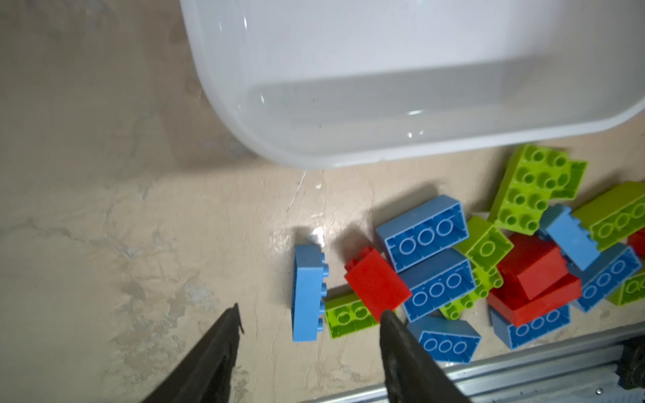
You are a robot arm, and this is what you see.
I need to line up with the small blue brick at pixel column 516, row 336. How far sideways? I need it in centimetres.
Right by 20.4 centimetres
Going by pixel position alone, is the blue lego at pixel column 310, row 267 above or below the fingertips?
Above
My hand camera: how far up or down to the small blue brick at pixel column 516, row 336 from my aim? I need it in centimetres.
Down by 12.7 centimetres
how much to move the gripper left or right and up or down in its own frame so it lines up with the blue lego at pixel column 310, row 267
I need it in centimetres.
Right by 0.2 centimetres, then down by 2.9 centimetres
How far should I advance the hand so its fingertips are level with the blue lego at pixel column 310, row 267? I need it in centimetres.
Approx. 6.2 centimetres
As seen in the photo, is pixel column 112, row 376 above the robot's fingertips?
No
